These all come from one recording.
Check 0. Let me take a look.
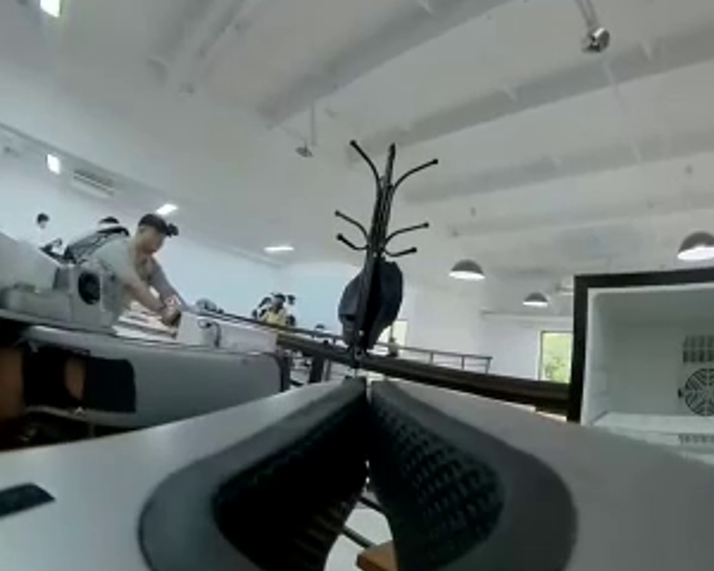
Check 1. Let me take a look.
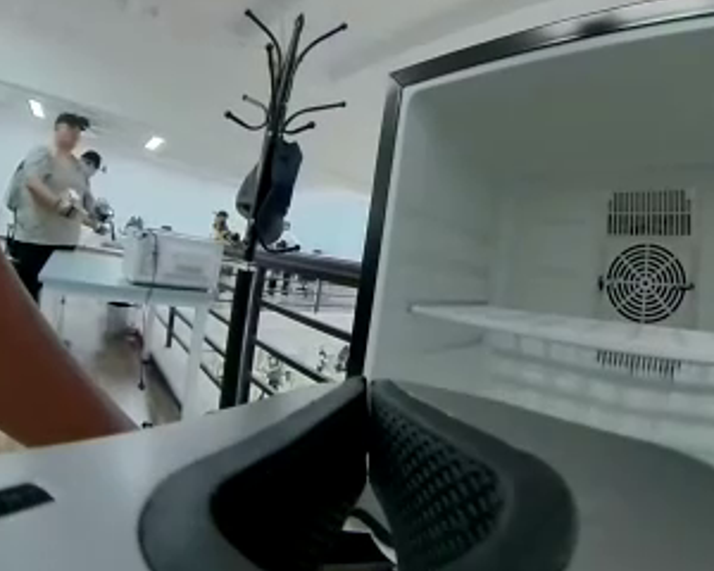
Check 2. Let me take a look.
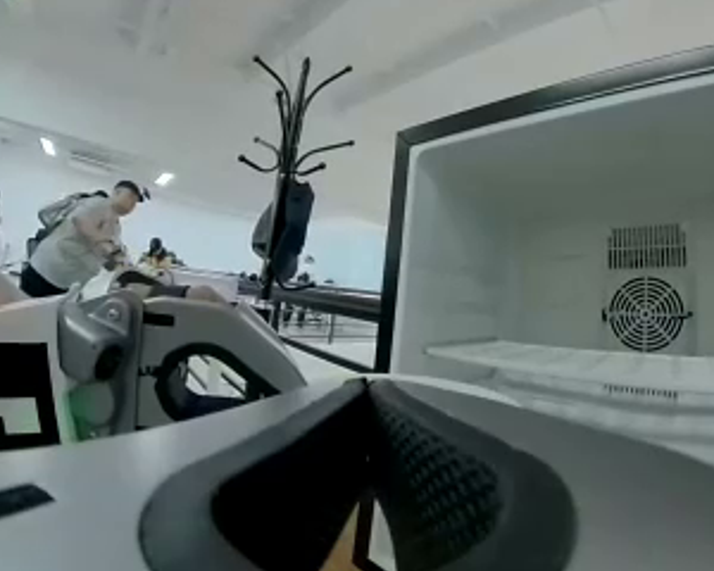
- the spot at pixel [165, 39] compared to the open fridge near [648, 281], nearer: the open fridge near [648, 281]
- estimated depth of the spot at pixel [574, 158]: 0.3 m
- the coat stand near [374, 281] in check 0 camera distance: 1.5 m
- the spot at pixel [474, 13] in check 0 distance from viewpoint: 2.5 m
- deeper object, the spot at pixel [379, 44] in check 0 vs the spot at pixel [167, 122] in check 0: the spot at pixel [167, 122] in check 0
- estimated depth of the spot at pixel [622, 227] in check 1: 0.3 m
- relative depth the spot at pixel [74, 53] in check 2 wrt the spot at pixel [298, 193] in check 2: 2.1 m
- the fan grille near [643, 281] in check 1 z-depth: 0.3 m
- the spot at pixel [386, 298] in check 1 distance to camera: 0.4 m
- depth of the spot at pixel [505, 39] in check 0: 2.9 m
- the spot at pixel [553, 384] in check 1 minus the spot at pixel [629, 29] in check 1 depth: 0.2 m
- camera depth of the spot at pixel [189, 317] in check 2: 0.2 m
